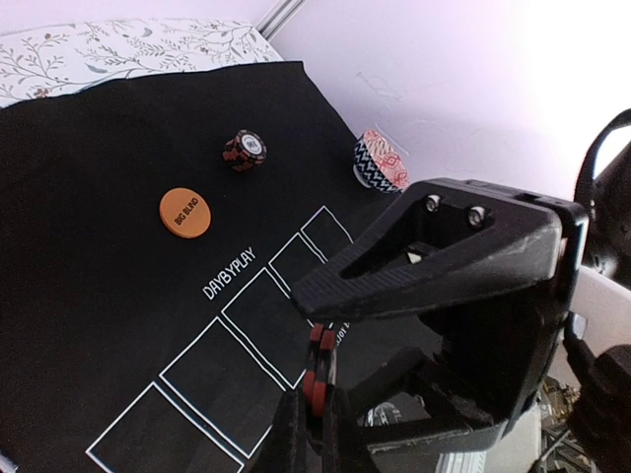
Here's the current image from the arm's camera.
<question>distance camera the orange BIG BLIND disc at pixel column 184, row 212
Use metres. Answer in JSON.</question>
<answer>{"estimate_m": 0.279}</answer>
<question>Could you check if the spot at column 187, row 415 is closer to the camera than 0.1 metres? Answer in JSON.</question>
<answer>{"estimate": false}</answer>
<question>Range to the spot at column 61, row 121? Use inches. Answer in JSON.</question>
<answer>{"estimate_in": 8.8}</answer>
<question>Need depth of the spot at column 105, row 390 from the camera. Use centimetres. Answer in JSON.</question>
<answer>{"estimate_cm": 17.2}</answer>
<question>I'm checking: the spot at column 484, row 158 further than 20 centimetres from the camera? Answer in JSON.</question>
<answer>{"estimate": true}</answer>
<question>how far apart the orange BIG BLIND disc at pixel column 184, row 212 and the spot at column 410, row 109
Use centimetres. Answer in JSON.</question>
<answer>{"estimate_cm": 48.5}</answer>
